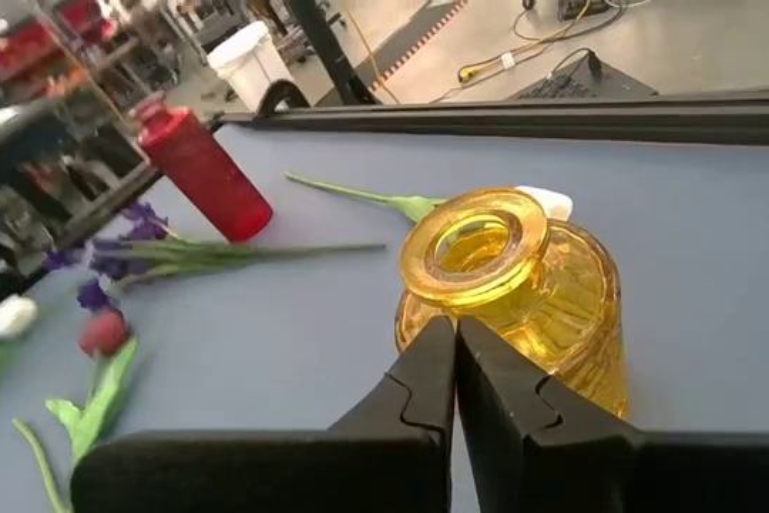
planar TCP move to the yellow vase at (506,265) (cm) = right 1.4 / up 1.1
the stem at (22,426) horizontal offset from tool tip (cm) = left 30.8
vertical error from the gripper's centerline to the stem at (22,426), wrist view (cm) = down 18.6
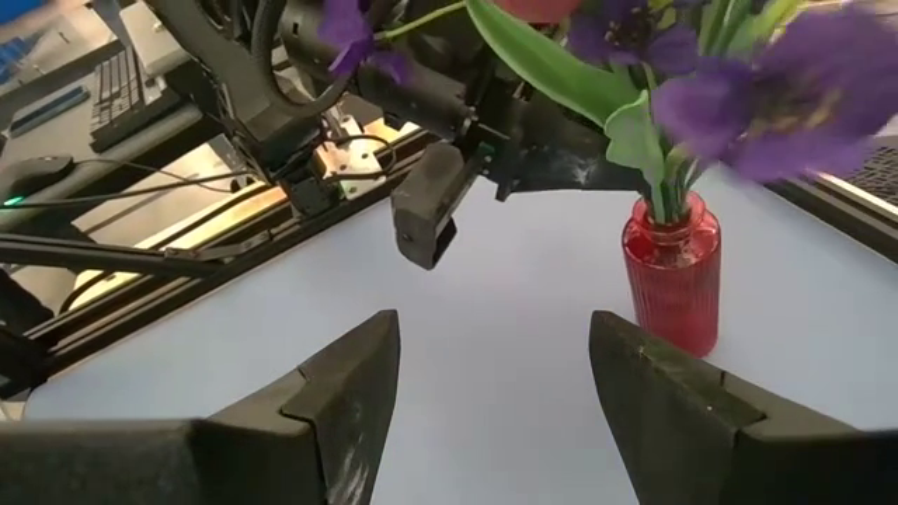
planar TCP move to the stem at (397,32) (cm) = left 3.7 / up 7.8
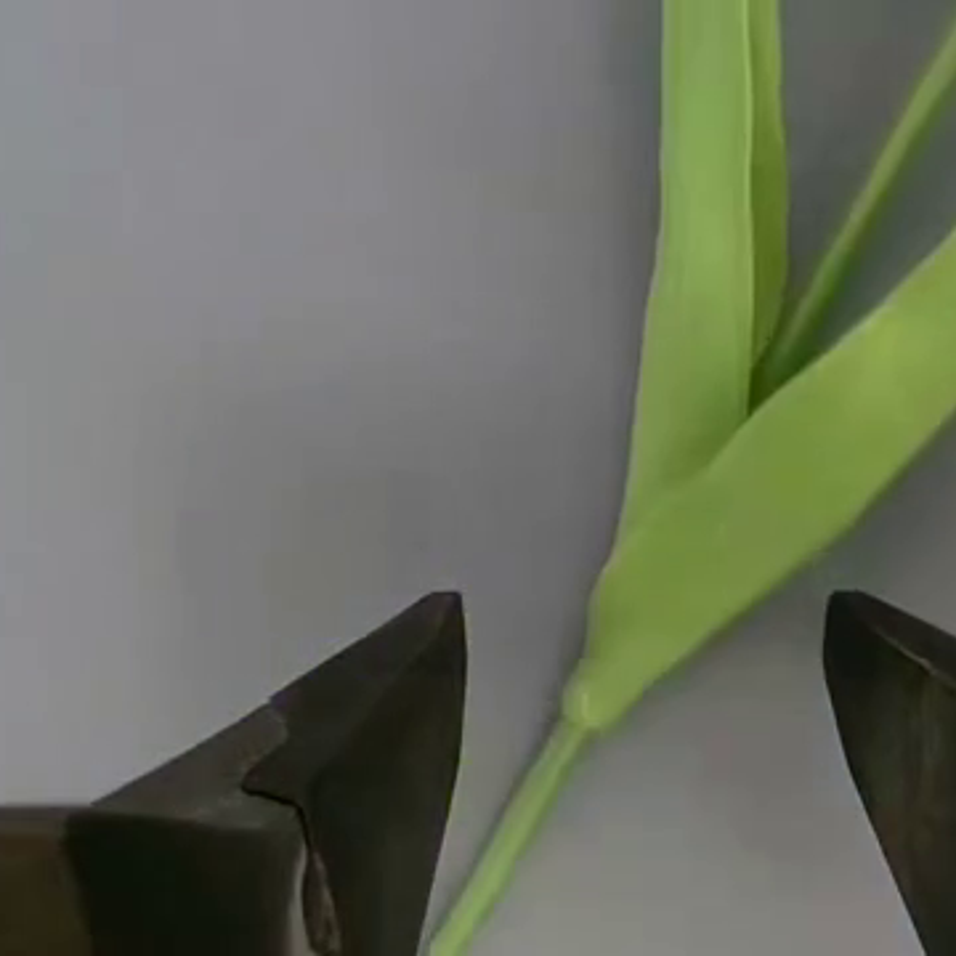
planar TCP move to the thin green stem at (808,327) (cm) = right 2.1 / up 3.7
